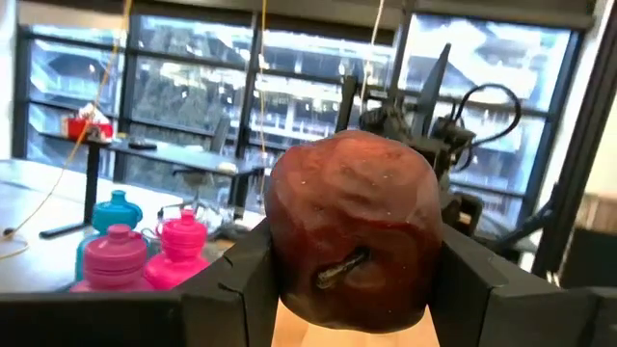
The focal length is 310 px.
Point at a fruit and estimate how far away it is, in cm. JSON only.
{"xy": [354, 215], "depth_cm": 8.3}
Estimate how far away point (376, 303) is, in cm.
8.8
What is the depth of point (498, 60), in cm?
257.3
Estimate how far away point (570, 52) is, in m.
2.472
